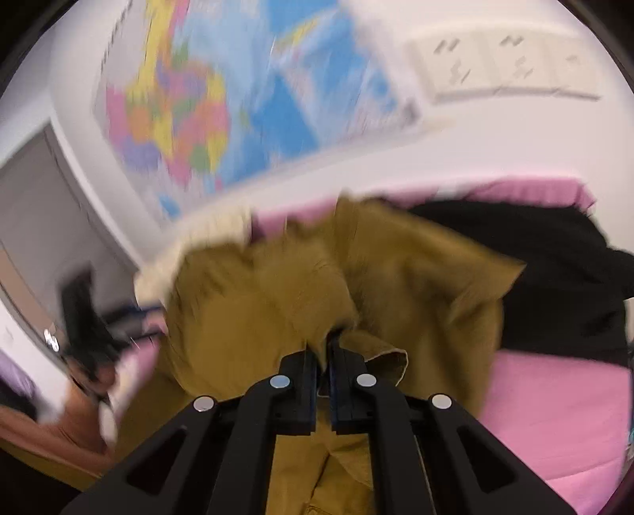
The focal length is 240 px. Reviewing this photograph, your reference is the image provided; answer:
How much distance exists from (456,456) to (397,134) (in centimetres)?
32.6

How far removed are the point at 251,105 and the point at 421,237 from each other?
32.9 cm

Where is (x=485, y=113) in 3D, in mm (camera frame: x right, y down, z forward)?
(196, -185, 191)

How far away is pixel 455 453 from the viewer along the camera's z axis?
41 mm

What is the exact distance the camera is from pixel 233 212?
1.608ft

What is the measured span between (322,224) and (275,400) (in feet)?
1.028

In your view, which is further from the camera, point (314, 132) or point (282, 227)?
point (282, 227)

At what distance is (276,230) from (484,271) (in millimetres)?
383

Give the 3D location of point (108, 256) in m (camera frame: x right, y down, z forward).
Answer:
(-1.263, -0.092, 1.070)

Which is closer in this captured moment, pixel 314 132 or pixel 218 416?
pixel 218 416

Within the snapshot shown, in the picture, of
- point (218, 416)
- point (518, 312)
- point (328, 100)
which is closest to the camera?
point (218, 416)

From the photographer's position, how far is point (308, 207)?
42.1 centimetres

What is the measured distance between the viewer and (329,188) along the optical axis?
0.377 meters

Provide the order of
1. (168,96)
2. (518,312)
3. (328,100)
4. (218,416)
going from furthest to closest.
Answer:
(168,96), (328,100), (518,312), (218,416)

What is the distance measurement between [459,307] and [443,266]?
0.121ft

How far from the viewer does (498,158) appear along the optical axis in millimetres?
220

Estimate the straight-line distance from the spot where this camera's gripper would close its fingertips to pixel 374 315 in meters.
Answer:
0.083

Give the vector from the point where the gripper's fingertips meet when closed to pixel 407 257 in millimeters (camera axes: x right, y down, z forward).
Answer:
(80, -49, 84)

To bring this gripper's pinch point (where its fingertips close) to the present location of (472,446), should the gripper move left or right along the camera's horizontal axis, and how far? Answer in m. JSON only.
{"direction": "right", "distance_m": 0.041}

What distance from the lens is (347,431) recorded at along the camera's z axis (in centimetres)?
6.4

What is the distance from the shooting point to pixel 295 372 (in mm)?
87

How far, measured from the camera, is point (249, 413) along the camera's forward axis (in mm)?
59

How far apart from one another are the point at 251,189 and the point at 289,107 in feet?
0.626

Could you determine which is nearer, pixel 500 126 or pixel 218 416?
pixel 218 416

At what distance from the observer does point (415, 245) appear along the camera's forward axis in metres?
0.214

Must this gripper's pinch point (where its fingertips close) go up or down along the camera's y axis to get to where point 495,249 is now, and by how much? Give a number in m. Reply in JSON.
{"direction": "up", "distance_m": 0.058}

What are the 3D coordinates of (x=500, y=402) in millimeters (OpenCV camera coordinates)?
(142, 102, 131)
